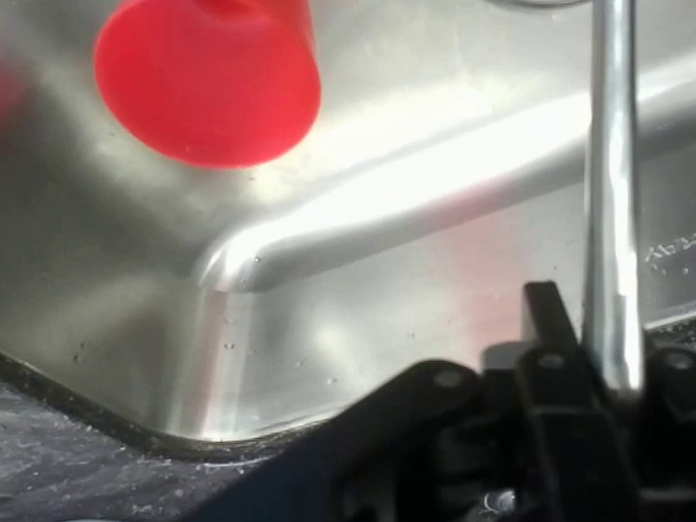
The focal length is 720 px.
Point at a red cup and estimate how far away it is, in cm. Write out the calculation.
Location: (205, 66)
Opposite edges: (113, 114), (307, 3)
Apparent span = √((307 - 113)² + (114 - 3)²) = 224 px
Real span ≈ 8.0 cm
Depth = focal length · real span / apparent span = 720 · 8.0 / 224 = 25.7 cm
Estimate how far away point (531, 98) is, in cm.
36.5
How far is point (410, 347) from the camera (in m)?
0.367
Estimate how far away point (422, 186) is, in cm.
39.7
